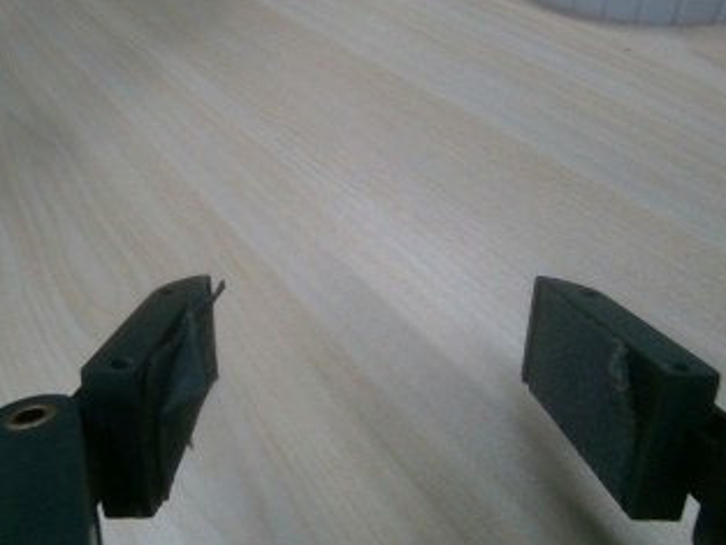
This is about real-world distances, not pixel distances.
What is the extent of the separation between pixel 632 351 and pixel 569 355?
0.57 inches

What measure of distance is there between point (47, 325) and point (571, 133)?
18.8 cm

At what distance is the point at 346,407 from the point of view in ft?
0.44

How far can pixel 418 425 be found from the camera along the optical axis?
128 millimetres

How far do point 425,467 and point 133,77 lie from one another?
0.21 meters

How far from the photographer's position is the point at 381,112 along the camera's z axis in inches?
7.07

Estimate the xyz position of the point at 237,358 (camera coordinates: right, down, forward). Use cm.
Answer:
(-3.8, 2.6, 14.9)

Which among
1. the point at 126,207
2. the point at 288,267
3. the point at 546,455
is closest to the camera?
the point at 546,455

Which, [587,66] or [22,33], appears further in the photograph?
[22,33]

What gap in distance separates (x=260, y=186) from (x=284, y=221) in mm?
19

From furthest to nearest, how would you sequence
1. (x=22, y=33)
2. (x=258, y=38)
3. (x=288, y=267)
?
1. (x=22, y=33)
2. (x=258, y=38)
3. (x=288, y=267)

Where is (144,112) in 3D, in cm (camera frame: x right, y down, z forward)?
(-9.6, -7.1, 21.5)

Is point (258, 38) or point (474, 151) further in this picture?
point (258, 38)

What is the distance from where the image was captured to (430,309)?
0.14 m

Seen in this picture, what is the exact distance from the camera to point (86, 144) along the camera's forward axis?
21.6 centimetres

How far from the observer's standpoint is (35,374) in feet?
0.54

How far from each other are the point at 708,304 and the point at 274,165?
0.14 m

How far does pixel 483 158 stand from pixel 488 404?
0.08m

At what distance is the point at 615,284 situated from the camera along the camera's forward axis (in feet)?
0.43

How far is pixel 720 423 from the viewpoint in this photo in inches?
2.72

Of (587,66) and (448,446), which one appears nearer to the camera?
(448,446)

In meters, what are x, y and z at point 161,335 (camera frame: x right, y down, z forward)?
(-0.031, 0.010, 0.075)

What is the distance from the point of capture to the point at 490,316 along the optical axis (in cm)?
13.7
